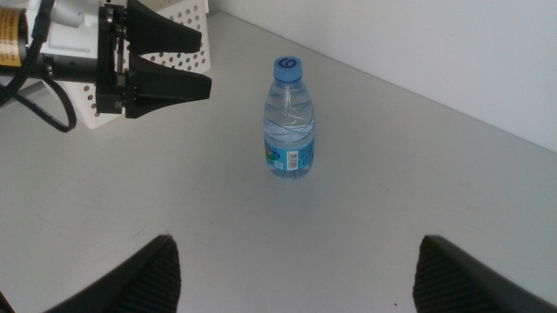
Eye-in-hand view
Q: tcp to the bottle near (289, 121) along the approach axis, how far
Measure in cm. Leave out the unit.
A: 33.1
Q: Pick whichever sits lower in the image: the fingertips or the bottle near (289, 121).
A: the fingertips
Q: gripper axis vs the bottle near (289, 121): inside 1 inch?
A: no
